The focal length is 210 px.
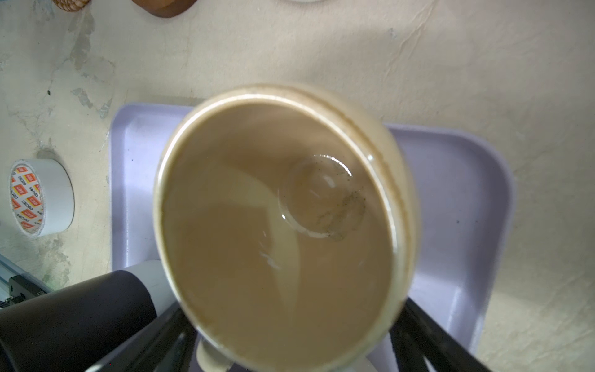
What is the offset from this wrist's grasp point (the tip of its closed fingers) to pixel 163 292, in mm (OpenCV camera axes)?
(-115, 38, 88)

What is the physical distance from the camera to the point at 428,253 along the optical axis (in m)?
0.13

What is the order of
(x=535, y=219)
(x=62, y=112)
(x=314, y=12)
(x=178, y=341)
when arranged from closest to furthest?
(x=178, y=341) → (x=535, y=219) → (x=314, y=12) → (x=62, y=112)

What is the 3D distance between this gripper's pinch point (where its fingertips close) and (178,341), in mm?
48

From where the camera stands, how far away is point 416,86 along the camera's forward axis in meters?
0.12

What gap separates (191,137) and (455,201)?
0.14 meters

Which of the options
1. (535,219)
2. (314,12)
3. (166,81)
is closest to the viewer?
(535,219)

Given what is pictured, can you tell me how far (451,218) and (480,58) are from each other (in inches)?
3.29

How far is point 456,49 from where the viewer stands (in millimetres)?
116

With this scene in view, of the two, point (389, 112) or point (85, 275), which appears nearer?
point (389, 112)

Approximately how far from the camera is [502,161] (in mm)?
114

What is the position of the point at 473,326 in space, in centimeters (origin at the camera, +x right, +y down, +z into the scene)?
(10.9, 8.1, 12.6)

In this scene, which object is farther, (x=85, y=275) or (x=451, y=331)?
(x=85, y=275)

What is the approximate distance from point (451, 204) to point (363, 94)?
0.269ft

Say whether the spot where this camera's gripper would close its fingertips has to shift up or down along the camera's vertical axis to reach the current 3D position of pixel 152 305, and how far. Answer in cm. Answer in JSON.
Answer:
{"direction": "down", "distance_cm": 4.2}

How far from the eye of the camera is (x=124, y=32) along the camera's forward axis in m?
0.20

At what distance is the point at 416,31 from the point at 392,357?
19.6cm

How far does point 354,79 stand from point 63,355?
0.23 meters

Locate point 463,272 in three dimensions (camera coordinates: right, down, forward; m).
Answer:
(0.101, 0.049, 0.125)

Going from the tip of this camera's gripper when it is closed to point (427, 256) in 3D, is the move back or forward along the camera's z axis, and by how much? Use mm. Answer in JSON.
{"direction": "forward", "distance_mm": 36}

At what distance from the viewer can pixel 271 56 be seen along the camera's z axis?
0.506 feet

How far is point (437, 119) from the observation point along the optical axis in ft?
0.40

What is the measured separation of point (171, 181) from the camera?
75 mm

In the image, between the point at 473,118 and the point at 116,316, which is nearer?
the point at 473,118

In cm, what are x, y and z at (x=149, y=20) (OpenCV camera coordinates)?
(-13.3, -14.1, 19.2)

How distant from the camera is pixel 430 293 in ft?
0.43

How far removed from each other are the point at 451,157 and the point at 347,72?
0.08m
